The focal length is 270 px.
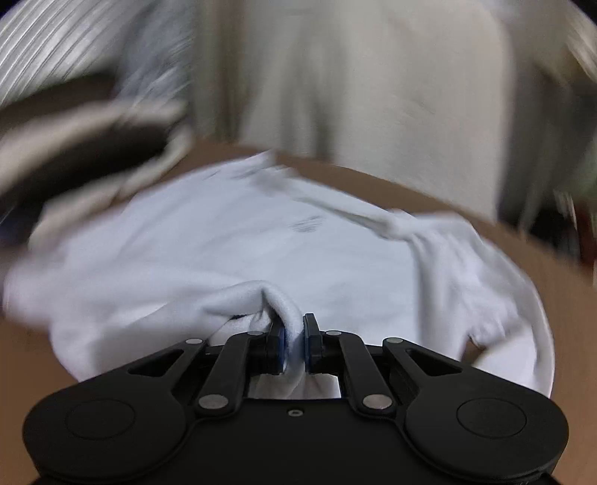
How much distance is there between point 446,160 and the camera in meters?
0.554

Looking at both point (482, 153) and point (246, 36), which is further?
point (246, 36)

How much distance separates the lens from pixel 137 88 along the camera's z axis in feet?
2.655

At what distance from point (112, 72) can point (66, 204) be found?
845mm

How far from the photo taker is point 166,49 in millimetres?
779

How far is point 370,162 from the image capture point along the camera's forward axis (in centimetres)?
63.4

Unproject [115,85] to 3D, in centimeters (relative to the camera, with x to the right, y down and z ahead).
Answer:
(-69.7, -68.8, 76.2)

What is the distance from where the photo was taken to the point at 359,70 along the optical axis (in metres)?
0.542

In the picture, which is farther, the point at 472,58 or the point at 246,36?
the point at 246,36

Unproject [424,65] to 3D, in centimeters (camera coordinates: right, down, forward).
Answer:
(30.4, -45.6, 47.8)

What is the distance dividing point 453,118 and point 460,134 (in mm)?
41

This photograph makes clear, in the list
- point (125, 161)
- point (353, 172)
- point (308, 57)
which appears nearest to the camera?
point (125, 161)

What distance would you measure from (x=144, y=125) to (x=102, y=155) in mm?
82

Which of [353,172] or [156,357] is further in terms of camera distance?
[353,172]

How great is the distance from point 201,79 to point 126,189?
2.708 ft

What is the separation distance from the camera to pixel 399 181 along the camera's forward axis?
0.628 m

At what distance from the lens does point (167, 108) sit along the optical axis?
38.6 centimetres

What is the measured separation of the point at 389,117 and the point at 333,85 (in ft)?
0.591

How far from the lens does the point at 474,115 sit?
47.3cm

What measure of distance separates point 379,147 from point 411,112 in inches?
4.70

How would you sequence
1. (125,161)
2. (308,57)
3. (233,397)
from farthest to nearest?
1. (308,57)
2. (125,161)
3. (233,397)

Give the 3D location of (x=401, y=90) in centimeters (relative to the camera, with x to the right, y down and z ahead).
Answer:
(25.1, -40.0, 52.8)

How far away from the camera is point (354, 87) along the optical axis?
57.3cm
